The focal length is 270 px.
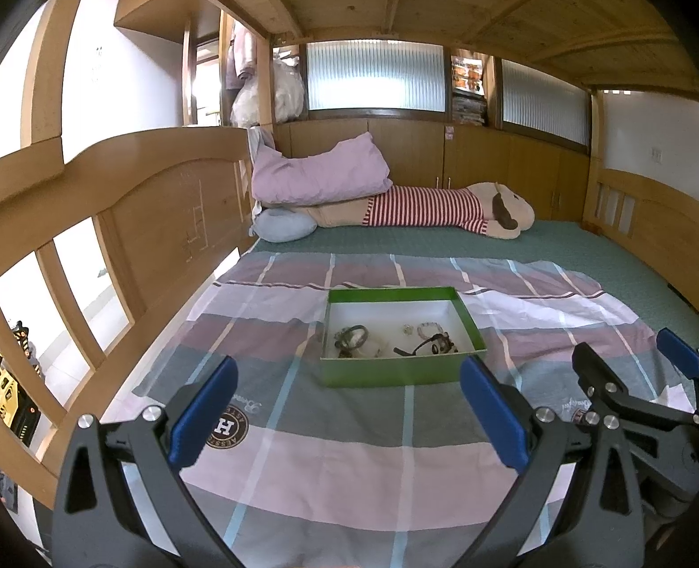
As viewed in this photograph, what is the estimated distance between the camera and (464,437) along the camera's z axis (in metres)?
0.34

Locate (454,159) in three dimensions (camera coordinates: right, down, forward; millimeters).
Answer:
(529, -620, 1199)

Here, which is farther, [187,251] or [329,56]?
[329,56]

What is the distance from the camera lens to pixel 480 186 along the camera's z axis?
112.1 centimetres

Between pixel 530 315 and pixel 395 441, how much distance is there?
46.6cm

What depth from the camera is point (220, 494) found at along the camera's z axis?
0.837 feet

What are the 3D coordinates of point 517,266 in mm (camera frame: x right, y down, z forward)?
(549, -55, 770)

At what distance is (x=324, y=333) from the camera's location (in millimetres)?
459

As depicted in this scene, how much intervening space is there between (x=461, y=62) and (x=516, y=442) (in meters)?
1.86

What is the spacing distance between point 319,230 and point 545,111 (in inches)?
57.95

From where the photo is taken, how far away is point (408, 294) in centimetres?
57.6

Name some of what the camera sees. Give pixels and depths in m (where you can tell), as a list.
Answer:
- plaid sheet [339, 446]: 0.342 m
- dark bracelet [350, 337]
- pink pillow [321, 174]: 0.973 m
- green box [403, 375]: 0.420 m
- striped plush toy [437, 210]: 1.094 m
- beaded bracelet [430, 328]

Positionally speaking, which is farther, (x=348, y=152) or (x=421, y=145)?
(x=421, y=145)

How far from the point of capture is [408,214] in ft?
3.60

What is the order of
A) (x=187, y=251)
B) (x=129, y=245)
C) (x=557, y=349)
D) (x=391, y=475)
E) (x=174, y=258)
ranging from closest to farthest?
1. (x=391, y=475)
2. (x=129, y=245)
3. (x=557, y=349)
4. (x=174, y=258)
5. (x=187, y=251)

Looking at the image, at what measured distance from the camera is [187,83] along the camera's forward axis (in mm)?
1331

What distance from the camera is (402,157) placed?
3.981 feet

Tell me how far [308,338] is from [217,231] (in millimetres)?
481
